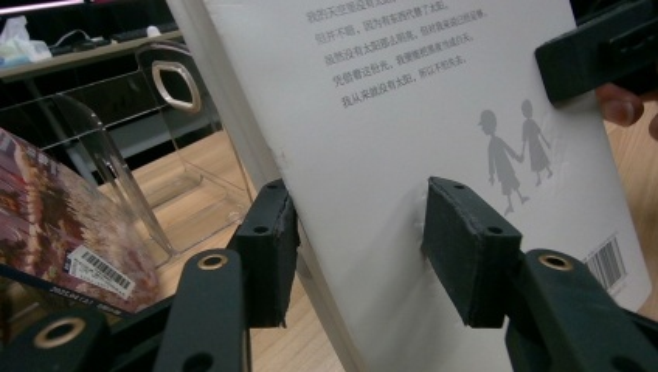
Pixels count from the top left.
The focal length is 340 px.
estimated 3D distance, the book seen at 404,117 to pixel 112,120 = 330 millimetres.
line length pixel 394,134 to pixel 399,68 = 19 millimetres.
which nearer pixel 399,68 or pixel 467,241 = Pixel 467,241.
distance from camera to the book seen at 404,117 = 96 millimetres.
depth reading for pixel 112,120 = 326 millimetres.
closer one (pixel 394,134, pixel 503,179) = Pixel 394,134.
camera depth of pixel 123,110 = 330 millimetres.
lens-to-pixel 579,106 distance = 145 millimetres.
